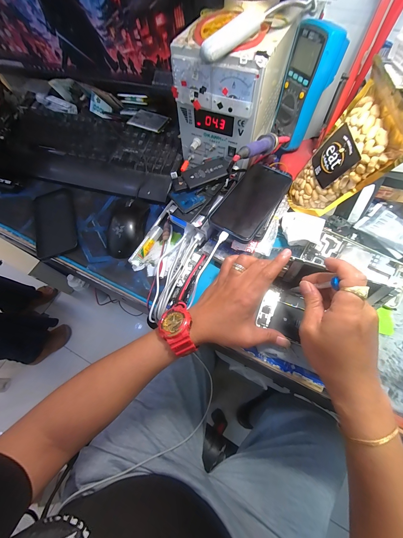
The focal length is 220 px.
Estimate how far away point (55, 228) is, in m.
0.447
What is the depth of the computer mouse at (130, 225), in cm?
42.2
